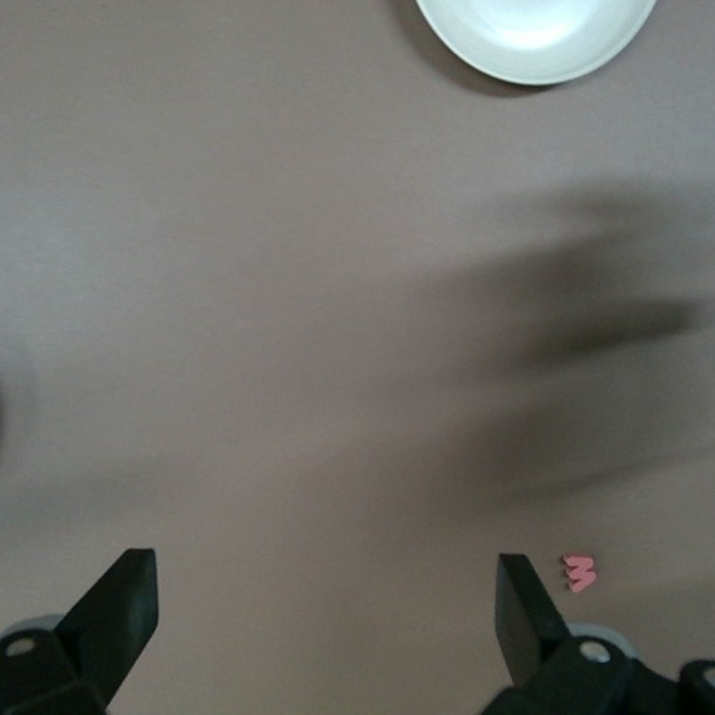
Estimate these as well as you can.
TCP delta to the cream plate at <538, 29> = 14.2 cm right, 29.2 cm up, 29.9 cm forward
